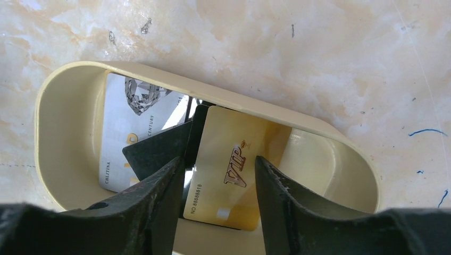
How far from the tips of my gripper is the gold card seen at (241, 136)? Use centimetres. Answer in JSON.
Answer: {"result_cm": 2.2}
